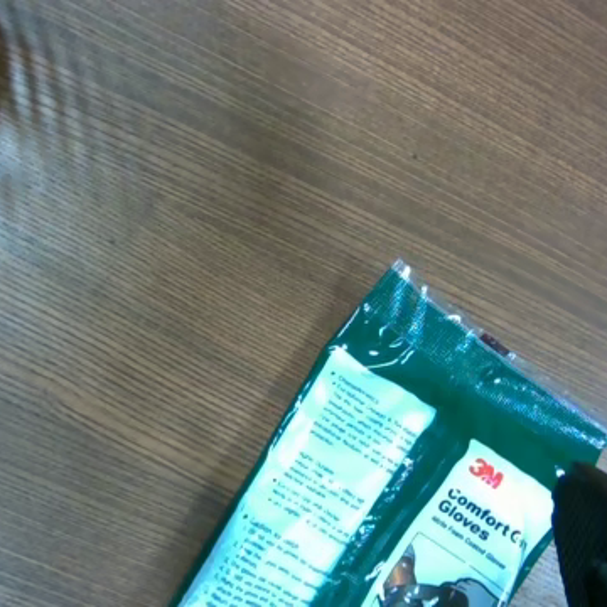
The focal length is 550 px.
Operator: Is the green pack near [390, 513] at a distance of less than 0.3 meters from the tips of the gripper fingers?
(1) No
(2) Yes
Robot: (2) Yes
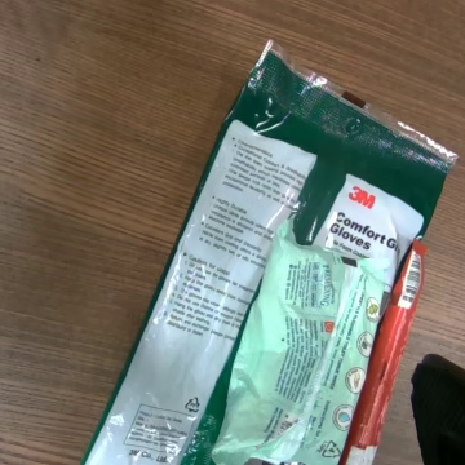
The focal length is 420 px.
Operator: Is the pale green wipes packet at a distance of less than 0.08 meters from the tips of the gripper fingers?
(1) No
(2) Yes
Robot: (1) No
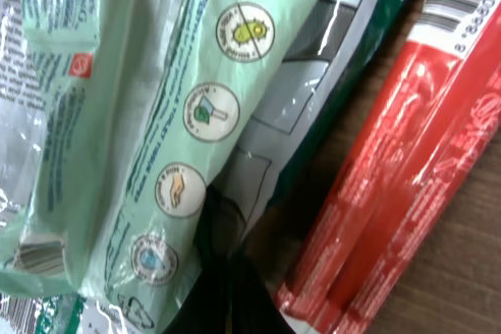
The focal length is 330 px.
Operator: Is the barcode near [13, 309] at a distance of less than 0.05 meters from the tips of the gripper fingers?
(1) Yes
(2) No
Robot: (2) No
